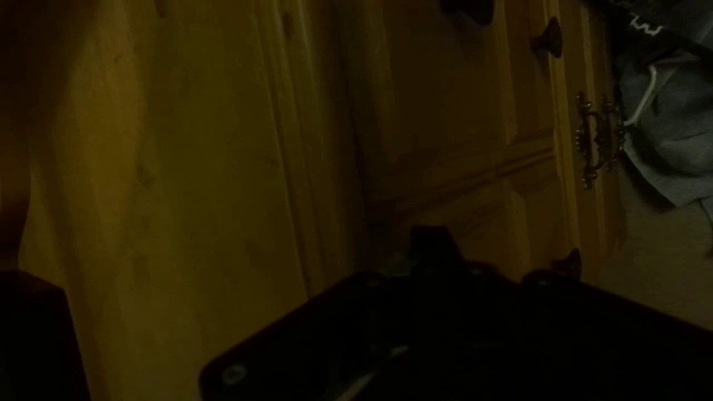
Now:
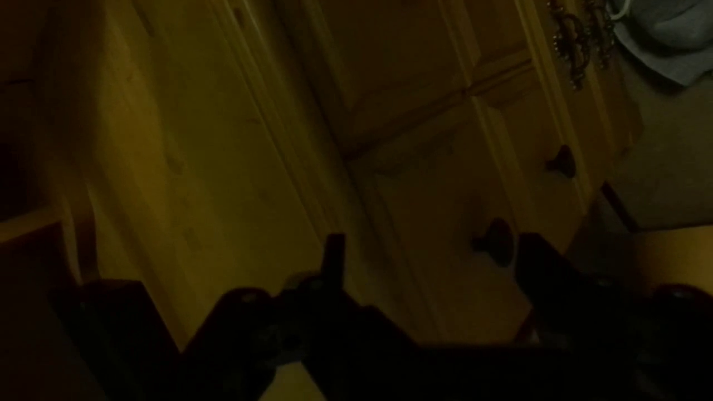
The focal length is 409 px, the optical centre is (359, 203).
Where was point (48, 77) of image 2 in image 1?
[19, 29]
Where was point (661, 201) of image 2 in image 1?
hidden
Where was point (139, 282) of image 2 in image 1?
[62, 290]
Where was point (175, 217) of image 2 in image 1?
[127, 235]
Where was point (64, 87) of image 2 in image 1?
[35, 45]
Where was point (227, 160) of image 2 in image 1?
[216, 192]
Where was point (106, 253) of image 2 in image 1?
[32, 244]
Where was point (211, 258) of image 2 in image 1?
[159, 297]
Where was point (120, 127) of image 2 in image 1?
[89, 111]
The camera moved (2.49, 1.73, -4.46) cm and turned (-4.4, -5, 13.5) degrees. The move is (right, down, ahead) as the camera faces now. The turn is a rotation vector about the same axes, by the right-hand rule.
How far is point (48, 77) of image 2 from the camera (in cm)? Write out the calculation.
In image 1: (19, 29)
Lens distortion: small
With the camera's turn undone = (19, 29) rotated by (4.4, 5, -13.5) degrees = (35, 83)
Shift in x = 35 - 48 = -13 px
Pixels from centre = 35 - 359 = -324 px
Depth = (focal length × move right - pixels from centre × move ahead) / shift = (409 × 2.49 - (-324) × (-4.46)) / (-13) = (1018.41 - 1445.04) / (-13) = -426.63 / (-13) = 32.8 cm
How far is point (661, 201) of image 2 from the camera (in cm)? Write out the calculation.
In image 1: hidden, so can't triangulate
Estimated depth ≈ 72.6 cm
